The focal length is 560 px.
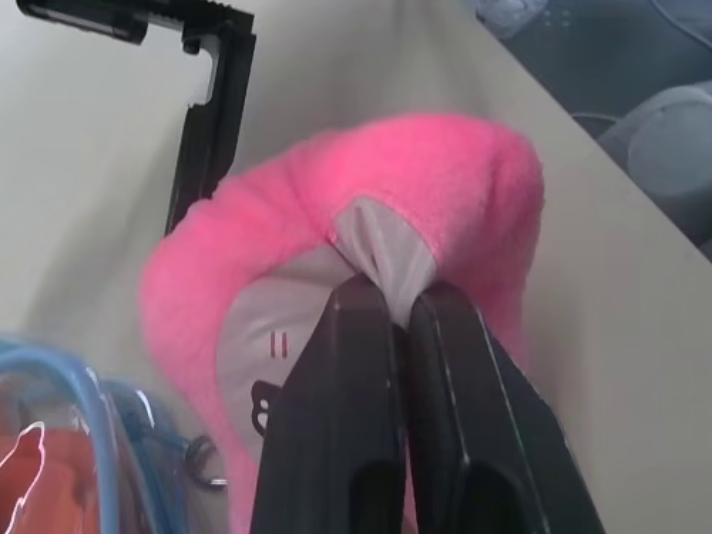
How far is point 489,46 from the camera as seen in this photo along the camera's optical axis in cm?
25.0

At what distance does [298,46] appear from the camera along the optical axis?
257 mm

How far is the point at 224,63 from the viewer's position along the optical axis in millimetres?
168

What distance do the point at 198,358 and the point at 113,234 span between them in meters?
0.11

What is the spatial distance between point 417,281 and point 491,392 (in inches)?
0.97

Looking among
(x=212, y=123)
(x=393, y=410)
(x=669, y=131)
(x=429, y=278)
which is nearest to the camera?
(x=393, y=410)

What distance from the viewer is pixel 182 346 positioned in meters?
0.12

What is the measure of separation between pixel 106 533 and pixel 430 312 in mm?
103

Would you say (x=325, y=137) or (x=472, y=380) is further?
(x=325, y=137)

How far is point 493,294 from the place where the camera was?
0.345 ft

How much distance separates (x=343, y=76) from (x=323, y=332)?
19.4cm

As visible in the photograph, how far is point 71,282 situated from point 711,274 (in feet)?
0.70

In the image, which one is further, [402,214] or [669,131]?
[669,131]

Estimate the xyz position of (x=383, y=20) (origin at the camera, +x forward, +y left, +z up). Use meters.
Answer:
(0.264, -0.013, 0.117)

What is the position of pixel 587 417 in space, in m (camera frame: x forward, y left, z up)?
(0.163, -0.067, -0.044)

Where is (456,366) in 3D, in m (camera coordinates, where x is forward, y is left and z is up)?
(0.068, -0.012, -0.012)

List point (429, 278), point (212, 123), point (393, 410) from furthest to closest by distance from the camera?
point (212, 123)
point (429, 278)
point (393, 410)

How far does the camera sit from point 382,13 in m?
0.27

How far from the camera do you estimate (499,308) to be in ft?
0.36

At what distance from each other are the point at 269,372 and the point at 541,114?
0.18 metres

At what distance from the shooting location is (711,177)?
35.1cm

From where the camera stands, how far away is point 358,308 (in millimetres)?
78

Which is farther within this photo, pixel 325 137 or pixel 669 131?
pixel 669 131
